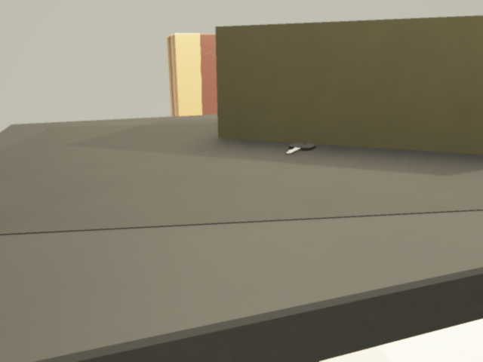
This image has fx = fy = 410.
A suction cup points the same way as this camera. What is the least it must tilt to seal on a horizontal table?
74 degrees

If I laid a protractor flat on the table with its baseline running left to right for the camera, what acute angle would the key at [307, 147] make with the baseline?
60 degrees

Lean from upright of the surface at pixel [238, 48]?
0 degrees

